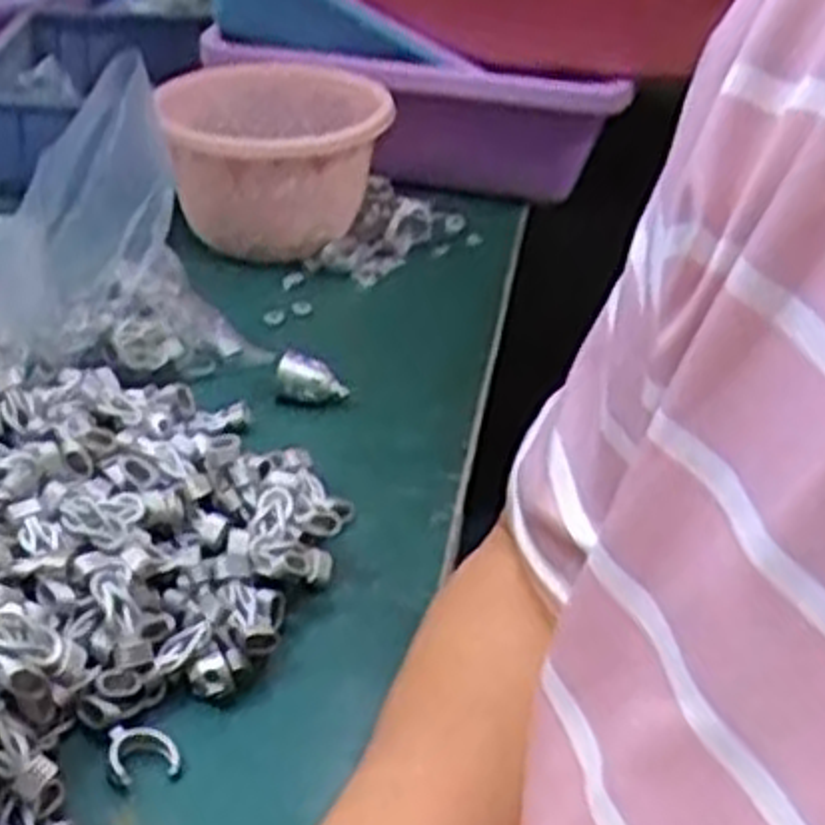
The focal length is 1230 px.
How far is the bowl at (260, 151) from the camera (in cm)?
75.3
